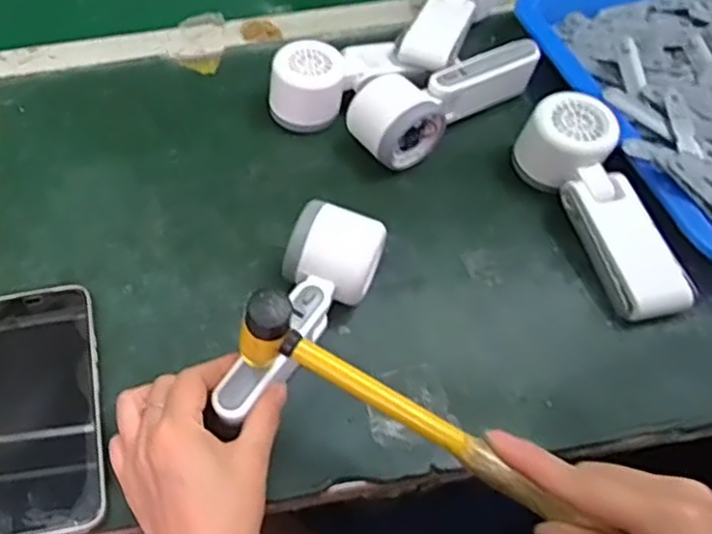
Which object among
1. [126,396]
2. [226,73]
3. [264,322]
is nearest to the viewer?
[264,322]

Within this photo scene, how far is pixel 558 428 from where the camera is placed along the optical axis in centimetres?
45.7

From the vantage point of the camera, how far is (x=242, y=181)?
53.0 centimetres

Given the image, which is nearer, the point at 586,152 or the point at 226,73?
the point at 586,152

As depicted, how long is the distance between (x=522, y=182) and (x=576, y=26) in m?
0.188

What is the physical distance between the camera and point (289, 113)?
1.818ft

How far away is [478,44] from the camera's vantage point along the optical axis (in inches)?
26.04

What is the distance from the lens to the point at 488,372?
1.549ft

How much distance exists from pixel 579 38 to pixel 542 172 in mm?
176

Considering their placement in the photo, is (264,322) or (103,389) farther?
(103,389)

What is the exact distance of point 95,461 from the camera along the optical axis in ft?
1.262

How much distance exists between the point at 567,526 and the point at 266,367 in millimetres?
166

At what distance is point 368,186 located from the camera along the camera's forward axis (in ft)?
1.793

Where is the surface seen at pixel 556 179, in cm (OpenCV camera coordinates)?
(14.0, -6.5, 54.5)

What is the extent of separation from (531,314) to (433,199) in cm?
11.5

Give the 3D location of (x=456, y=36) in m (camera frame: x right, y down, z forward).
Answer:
(0.078, -0.192, 0.590)

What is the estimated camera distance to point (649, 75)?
595 mm

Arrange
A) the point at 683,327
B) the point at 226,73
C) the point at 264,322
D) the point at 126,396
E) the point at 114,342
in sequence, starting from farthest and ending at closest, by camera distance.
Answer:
the point at 226,73 > the point at 683,327 > the point at 114,342 > the point at 126,396 > the point at 264,322

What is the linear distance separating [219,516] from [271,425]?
64 mm

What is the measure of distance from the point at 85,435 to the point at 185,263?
0.144 metres

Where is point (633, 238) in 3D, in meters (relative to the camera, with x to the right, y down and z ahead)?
(0.178, -0.020, 0.511)

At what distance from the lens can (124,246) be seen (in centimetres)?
48.2

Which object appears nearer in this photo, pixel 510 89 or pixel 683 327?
pixel 683 327
